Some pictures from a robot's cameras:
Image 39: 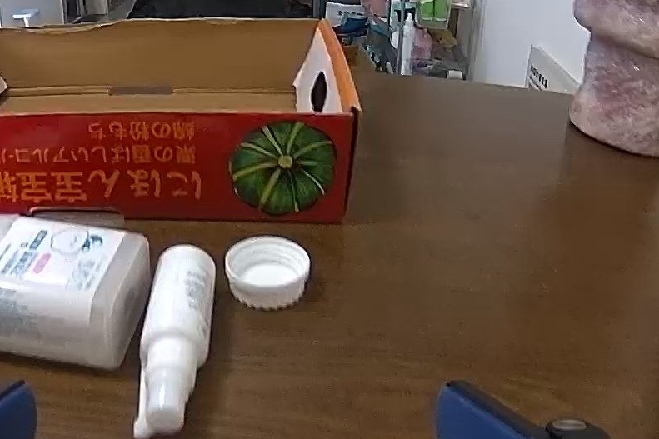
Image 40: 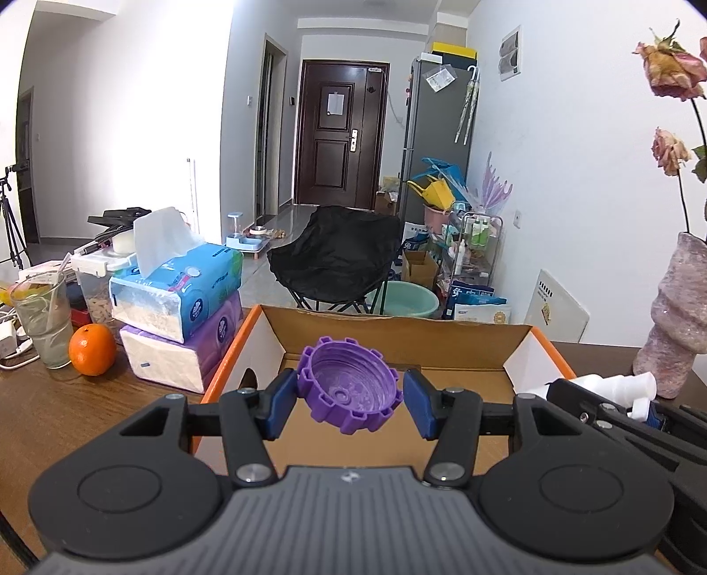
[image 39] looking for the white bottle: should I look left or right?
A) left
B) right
A
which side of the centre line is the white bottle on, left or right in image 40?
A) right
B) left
A
